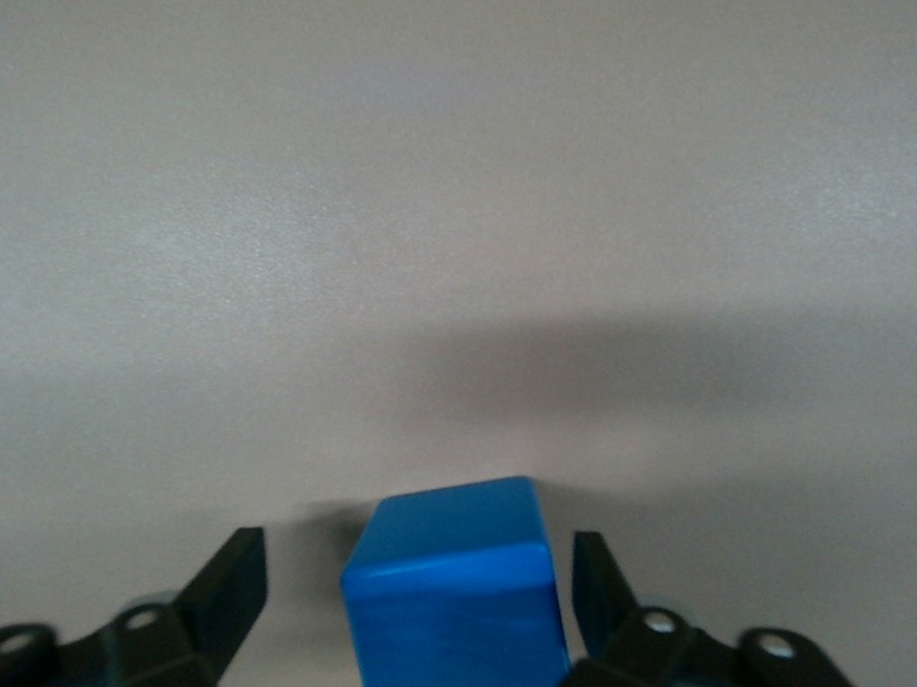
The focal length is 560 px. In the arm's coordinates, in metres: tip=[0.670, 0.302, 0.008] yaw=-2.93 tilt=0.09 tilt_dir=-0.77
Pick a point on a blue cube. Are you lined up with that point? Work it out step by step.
Blue cube: at (447, 580)
Going straight down, the gripper lands at: (425, 547)
Error right in the picture ≈ 0.009 m
Error up in the picture ≈ 0.008 m (measured parallel to the ground, though from here the point appears below the landing spot)
Picture right, in the arm's axes = (cos(yaw), sin(yaw)) = (cos(-2.93), sin(-2.93)) = (-0.978, -0.210)
Picture up, in the arm's axes = (-sin(yaw), cos(yaw)) = (0.210, -0.978)
Move = error right × picture right + error up × picture up = 0.009 × (-0.978, -0.210) + 0.008 × (0.210, -0.978) = (-0.007, -0.010) m
New position = tip + move = (0.670, 0.302) + (-0.007, -0.010) = (0.663, 0.292) m
Length of the move = √((-0.007)² + (-0.010)²) = 0.012 m
Lined up (within 0.02 m)? 0.012 < 0.02, so yes
